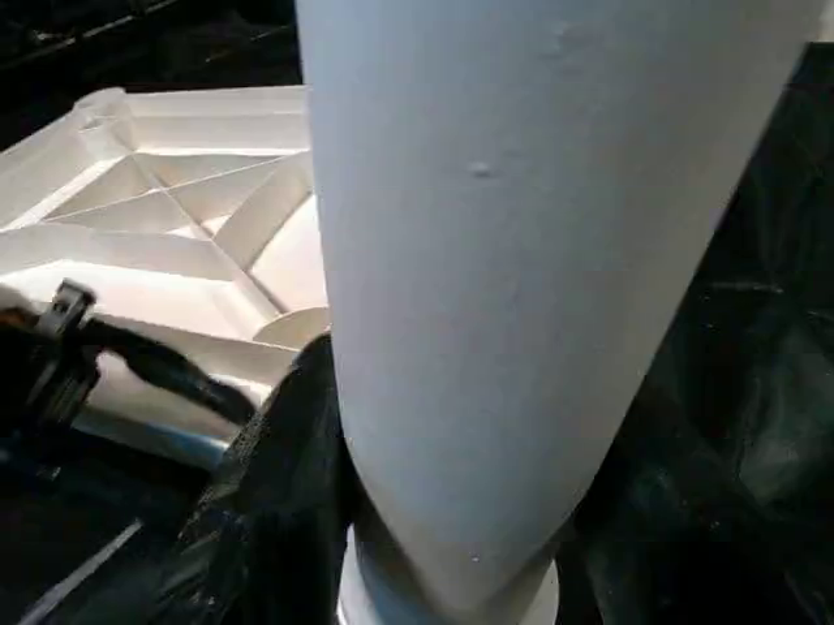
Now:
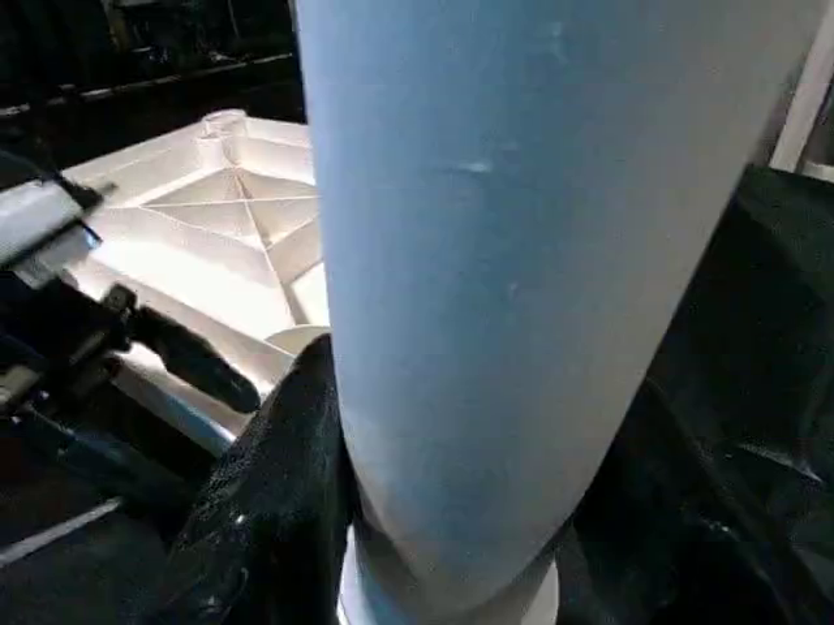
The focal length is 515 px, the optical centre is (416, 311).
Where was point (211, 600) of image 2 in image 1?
on the gripper
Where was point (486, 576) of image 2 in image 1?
on the gripper
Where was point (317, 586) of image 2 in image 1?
on the gripper
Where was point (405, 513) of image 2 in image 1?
moved
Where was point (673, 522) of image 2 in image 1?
on the gripper
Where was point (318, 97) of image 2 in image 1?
moved
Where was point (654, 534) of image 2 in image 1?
on the gripper
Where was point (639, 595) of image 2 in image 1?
on the gripper
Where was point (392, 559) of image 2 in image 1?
on the gripper
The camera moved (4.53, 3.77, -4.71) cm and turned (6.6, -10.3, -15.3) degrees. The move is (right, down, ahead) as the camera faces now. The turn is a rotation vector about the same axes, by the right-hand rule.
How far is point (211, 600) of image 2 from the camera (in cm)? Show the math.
Same point in image 1: it moves with the camera, so can't triangulate
Depth ≈ 4.7 cm
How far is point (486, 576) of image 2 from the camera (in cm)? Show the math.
Same point in image 1: it moves with the camera, so can't triangulate
Depth ≈ 7.7 cm
